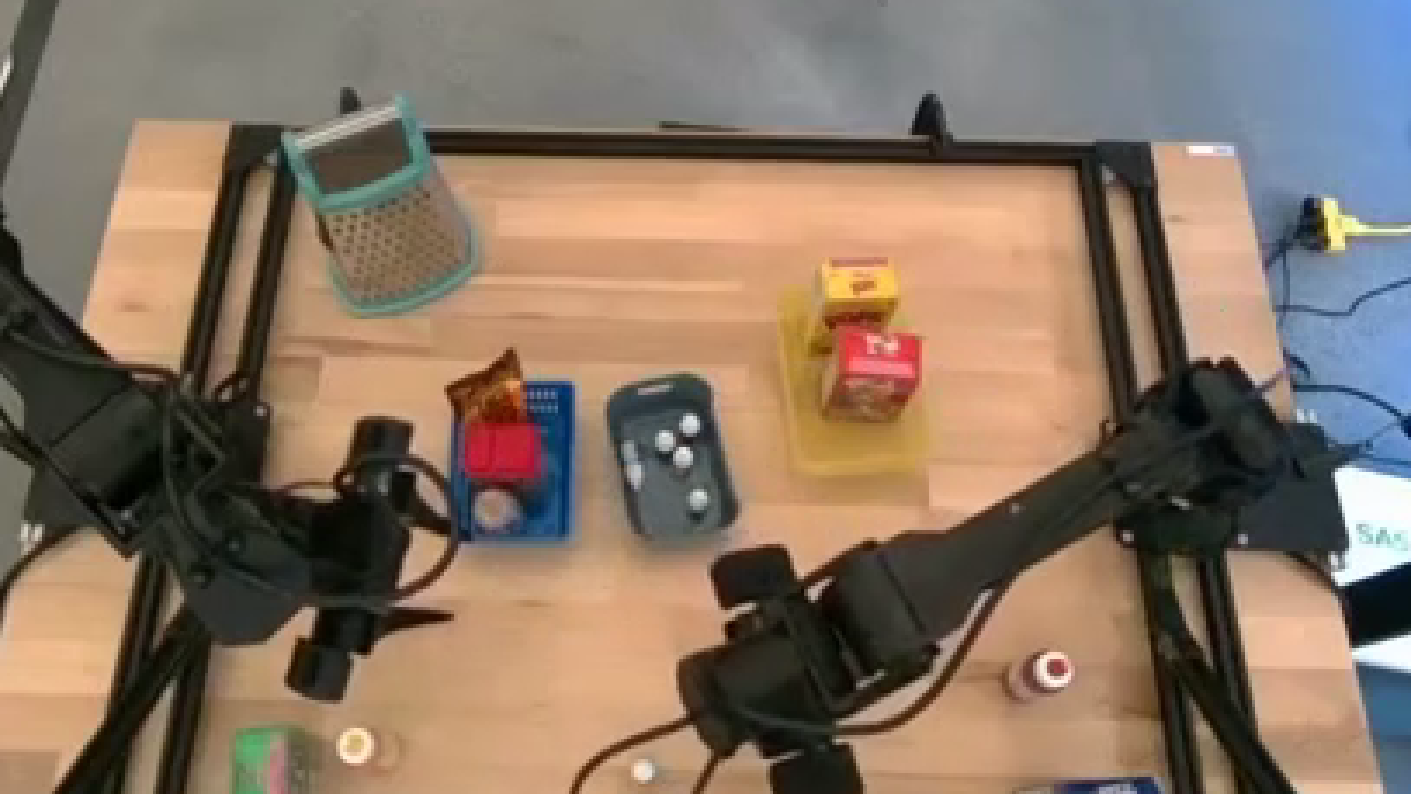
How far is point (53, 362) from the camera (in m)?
0.63
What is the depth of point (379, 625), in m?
0.70
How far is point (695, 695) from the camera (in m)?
0.68
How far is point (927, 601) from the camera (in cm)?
63.0
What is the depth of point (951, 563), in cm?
63.7
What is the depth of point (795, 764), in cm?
75.1
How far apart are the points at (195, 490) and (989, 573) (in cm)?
45.2
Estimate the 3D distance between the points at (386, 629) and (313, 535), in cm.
8.9
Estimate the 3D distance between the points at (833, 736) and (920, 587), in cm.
20.5
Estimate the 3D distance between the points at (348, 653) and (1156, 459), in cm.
49.9
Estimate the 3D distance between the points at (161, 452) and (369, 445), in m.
0.14
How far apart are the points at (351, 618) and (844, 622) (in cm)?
30.9
